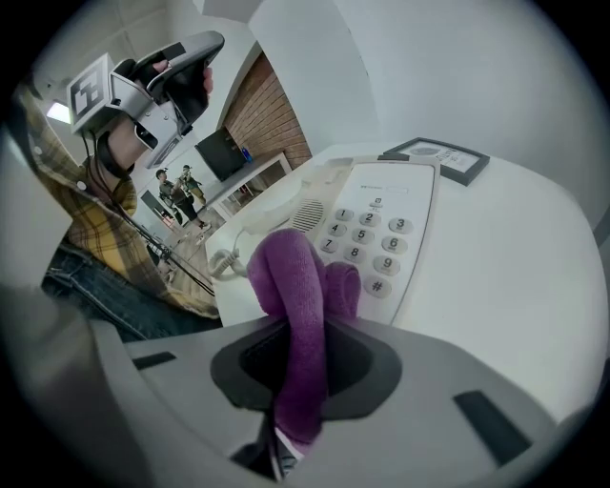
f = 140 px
I'm wondering how far the desk phone located at (367,229) is from the handset located at (268,219). No need to be exact.
177 mm
I'm wondering how far point (368,189) is from point (253,278). No need to be exact.
146 mm
I'm wondering how far point (413,265) is from point (254,143). No need to be exact.
2032 mm
I'm wondering how far point (273,224) is from point (253,188). No need to be exact.
3433 mm
Relative to the camera, is point (253,278) nearer than the desk phone located at (367,229)? Reply YES or NO.
YES
